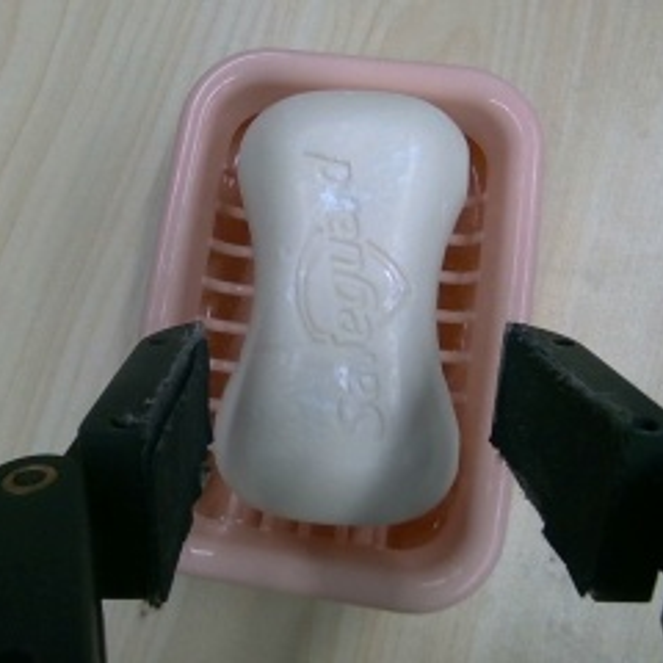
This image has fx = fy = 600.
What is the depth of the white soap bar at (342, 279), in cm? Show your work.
True span ≈ 8.8 cm
Edges: (334, 523), (349, 93)
Span in the image = √((349 − 334)² + (523 − 93)²) = 430 px
Depth = focal length × true span ÷ span in the image = 600 × 8.8 ÷ 430 = 12.3 cm
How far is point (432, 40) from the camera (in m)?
0.172
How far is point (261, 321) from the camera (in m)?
0.121
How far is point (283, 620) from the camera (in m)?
0.156
